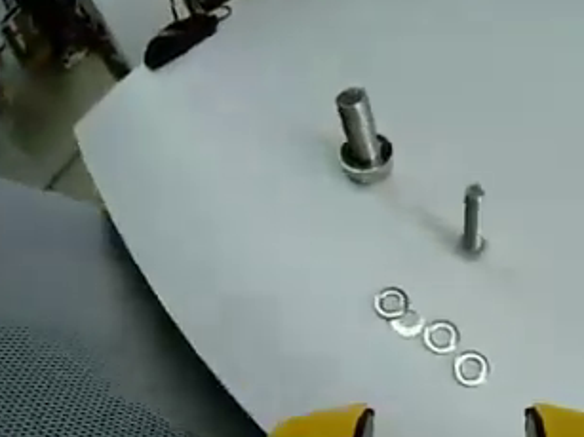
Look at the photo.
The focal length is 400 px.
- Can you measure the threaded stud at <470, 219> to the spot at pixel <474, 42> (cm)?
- The estimated distance from the spot at pixel <474, 42> to the threaded stud at <470, 219> is 23.0 cm.
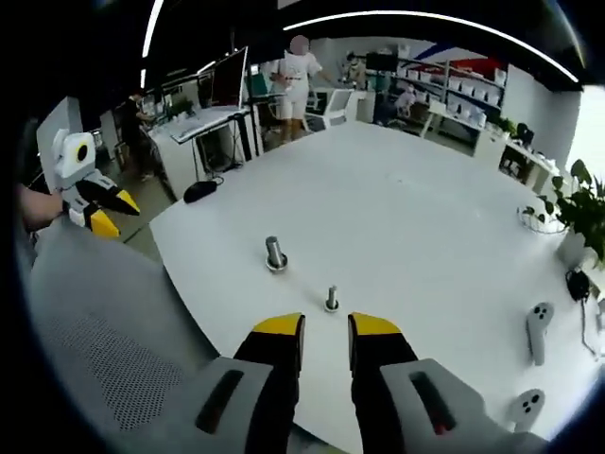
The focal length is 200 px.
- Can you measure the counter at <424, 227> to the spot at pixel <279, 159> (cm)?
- The estimated distance from the spot at pixel <279, 159> to the counter at <424, 227> is 51.9 cm.
